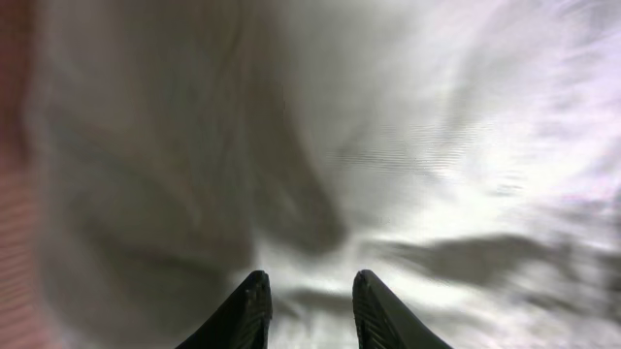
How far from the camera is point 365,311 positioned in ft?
0.26

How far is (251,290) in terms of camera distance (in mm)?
77

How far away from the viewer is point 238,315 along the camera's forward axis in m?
0.07

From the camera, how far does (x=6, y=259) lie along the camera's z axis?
0.11 m
